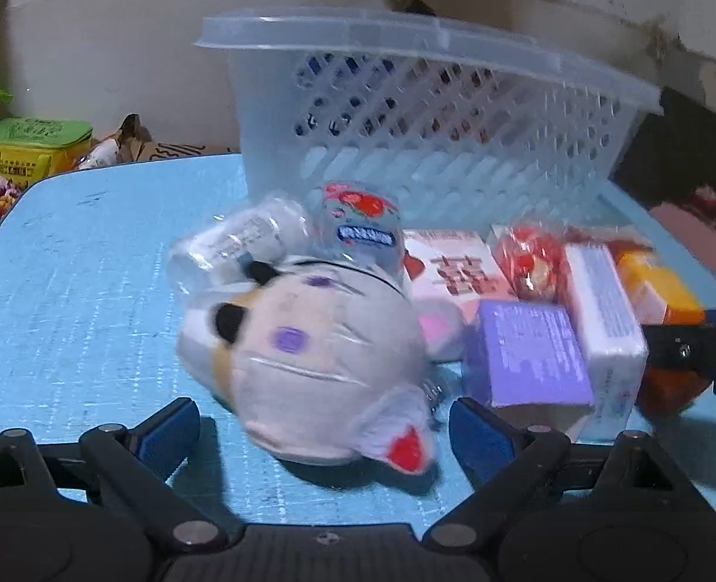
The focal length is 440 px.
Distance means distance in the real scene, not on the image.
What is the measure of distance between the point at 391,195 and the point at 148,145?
90.7 centimetres

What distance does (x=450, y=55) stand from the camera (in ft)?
0.572

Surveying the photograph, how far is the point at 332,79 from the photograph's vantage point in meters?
0.185

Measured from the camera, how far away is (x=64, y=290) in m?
0.200

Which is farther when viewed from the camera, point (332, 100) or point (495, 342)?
point (332, 100)

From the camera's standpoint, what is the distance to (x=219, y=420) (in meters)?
0.153

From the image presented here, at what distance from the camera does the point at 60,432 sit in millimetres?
135

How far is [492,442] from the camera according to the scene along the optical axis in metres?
0.109

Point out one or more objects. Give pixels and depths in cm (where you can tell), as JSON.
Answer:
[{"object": "purple box", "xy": [529, 352], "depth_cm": 14.5}, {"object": "blue table", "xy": [61, 299], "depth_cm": 19.3}, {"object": "plush cat toy", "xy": [318, 352], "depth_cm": 11.8}, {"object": "clear plastic bottle", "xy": [359, 229]}]

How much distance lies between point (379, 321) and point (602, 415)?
0.321 ft

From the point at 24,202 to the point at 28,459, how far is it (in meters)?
0.308

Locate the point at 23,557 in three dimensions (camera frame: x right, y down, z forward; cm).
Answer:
(-4.7, 3.8, 3.9)

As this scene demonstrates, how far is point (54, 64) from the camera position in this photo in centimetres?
73.0

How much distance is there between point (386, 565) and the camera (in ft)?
0.171

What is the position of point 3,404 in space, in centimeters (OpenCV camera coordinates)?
(-15.2, 4.9, 13.8)

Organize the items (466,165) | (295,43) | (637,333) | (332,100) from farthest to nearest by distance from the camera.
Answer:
1. (466,165)
2. (332,100)
3. (295,43)
4. (637,333)

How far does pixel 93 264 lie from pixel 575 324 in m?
0.247

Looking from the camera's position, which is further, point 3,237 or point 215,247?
point 3,237
